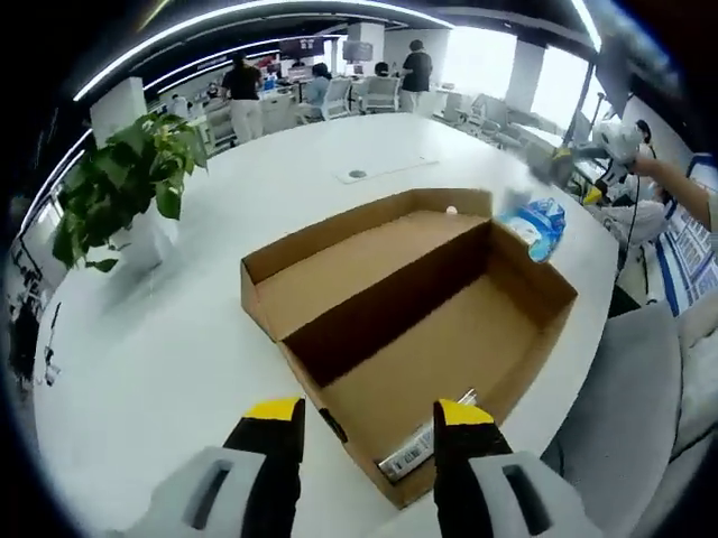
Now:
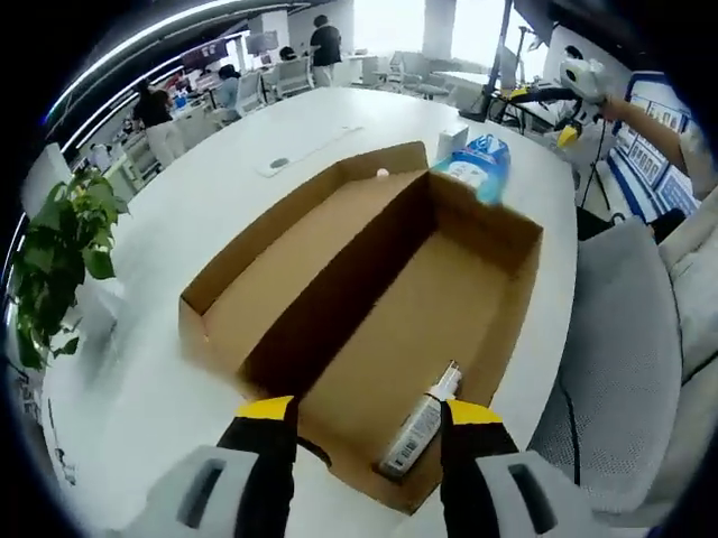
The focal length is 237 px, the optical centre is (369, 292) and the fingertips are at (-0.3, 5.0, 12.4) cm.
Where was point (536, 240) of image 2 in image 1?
[569, 303]
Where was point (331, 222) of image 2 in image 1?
[396, 241]
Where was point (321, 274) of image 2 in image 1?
[377, 284]
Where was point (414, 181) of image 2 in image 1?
[477, 225]
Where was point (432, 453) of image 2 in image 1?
[430, 459]
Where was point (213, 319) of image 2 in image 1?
[265, 291]
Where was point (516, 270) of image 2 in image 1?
[545, 325]
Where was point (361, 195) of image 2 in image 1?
[428, 225]
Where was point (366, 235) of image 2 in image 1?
[423, 262]
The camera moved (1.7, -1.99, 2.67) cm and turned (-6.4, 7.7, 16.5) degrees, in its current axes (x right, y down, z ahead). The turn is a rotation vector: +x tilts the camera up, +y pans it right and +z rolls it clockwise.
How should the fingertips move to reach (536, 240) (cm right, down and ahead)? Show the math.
Same point in image 1: (569, 303)
Lens distortion: too large to triangulate
Depth by eye ≈ 21.5 cm
Right of the camera ≈ 18.9 cm
Down from the camera ≈ -5.9 cm
From the fingertips = (right, down, depth) − fingertips = (18.9, -5.9, 21.5) − (-0.3, 5.0, 12.4) = (19.2, -10.9, 9.1) cm
Between the fingers? no
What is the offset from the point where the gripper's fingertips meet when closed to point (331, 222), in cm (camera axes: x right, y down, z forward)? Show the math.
Same point in image 1: (396, 241)
Lens distortion: too large to triangulate
Depth by eye ≈ 24.6 cm
Right of the camera ≈ -4.2 cm
Down from the camera ≈ -7.5 cm
From the fingertips = (right, down, depth) − fingertips = (-4.2, -7.5, 24.6) − (-0.3, 5.0, 12.4) = (-3.9, -12.5, 12.2) cm
Between the fingers? no
